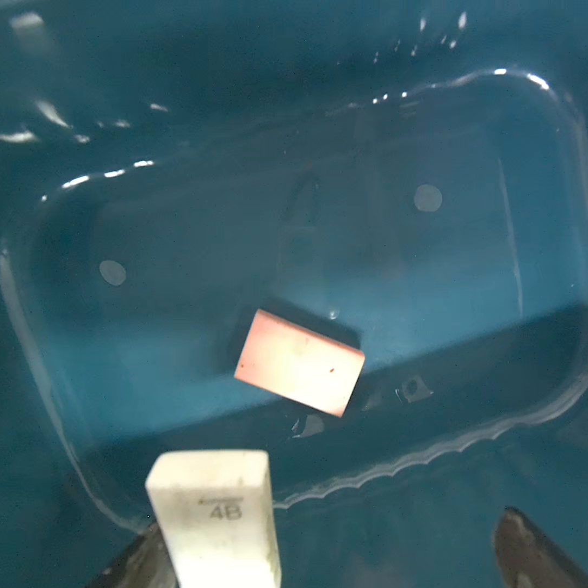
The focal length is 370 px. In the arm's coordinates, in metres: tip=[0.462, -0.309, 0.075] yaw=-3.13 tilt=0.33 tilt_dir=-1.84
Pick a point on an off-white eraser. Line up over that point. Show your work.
Off-white eraser: at (207, 488)
Spot straight below the gripper: (328, 430)
Gap right in the picture ~ -0.028 m
Gap up in the picture ~ 0.024 m, ignoring height (the point only appears below the landing spot because of the viewpoint)
Picture right, in the arm's axes = (cos(yaw), sin(yaw)) = (cos(-3.13), sin(-3.13)) = (-1.000, -0.012)
Picture up, in the arm's axes = (-sin(yaw), cos(yaw)) = (0.012, -1.000)
Move = gap right * picture right + gap up * picture up = -0.028 * (-1.000, -0.012) + 0.024 * (0.012, -1.000) = (0.028, -0.024) m
New position = tip + move = (0.462, -0.309) + (0.028, -0.024) = (0.490, -0.333) m
Distance to move = sqrt(0.028**2 + (-0.024)**2) = 0.037 m
Lined up to begin with (within 0.02 m)? 0.037 >= 0.02, so no
